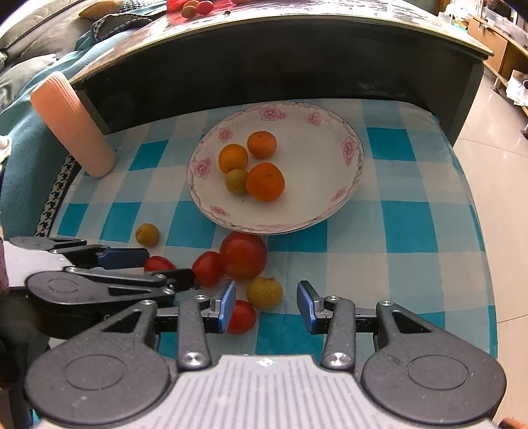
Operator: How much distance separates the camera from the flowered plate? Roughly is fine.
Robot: Roughly 0.26 metres
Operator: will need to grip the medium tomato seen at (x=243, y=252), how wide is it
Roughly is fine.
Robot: Roughly 0.04 metres
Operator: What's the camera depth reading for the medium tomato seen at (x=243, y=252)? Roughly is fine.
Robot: Roughly 0.20 metres
